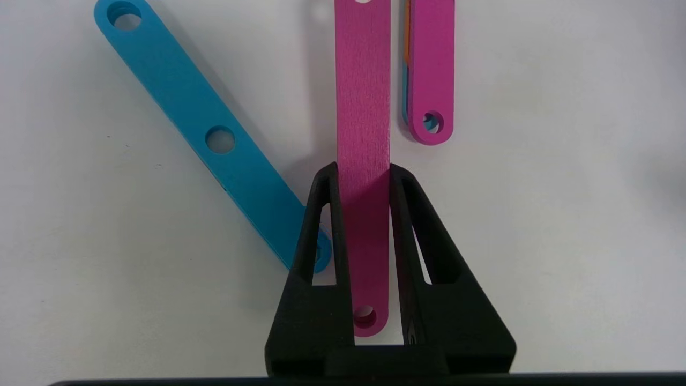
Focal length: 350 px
<question>Give me the range from the camera to the point at (x=591, y=277). Tell me briefly.</question>
<answer>17.2 centimetres, roughly.</answer>
<question>how far away is the blue bar at (x=204, y=134) from the camera in this shot
Tell me briefly.</question>
<answer>It's 12.0 centimetres away.</answer>
<question>Distance from camera to the point at (x=426, y=303): does it exceed 3 centimetres?</question>
<answer>Yes.</answer>
<question>Report the depth value at the point at (x=340, y=314). Tell me briefly.</question>
<answer>7.3 centimetres from the camera.</answer>
<question>Kindly provide the distance between the blue bar at (x=204, y=134) and the long pink bar at (x=363, y=81). Tell me briefly.</question>
<answer>It's about 5.8 centimetres.</answer>
<question>How far are the point at (x=63, y=91) and the point at (x=660, y=65) from each other? Tell me briefly.</question>
<answer>Best guess: 29.5 centimetres.</answer>
